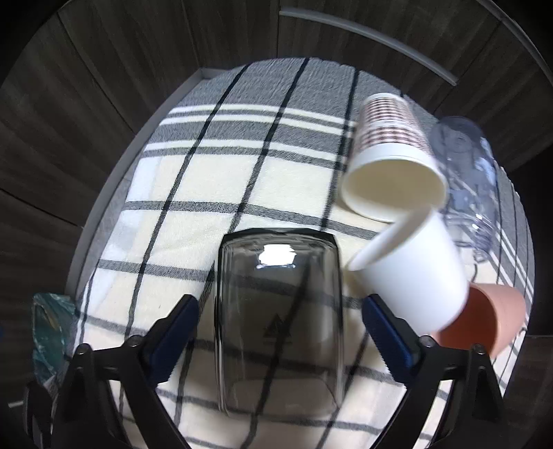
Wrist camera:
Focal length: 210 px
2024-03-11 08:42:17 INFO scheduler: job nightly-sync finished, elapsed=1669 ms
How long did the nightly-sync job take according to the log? 1669 ms
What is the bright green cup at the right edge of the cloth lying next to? That cup is pinkish-orange, not green; it's next to a white cup
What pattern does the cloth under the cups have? Checks made of dark lines
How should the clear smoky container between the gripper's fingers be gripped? Gently by its sides, without squeezing hard
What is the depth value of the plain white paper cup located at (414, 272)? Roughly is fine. approx. 9 cm
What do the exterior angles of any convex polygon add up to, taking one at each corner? They always add up to 360 degrees.
